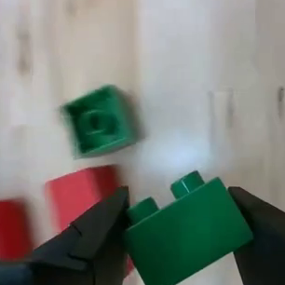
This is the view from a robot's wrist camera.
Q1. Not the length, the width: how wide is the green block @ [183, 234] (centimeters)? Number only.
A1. 1.9

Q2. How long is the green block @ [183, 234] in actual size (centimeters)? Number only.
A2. 3.1

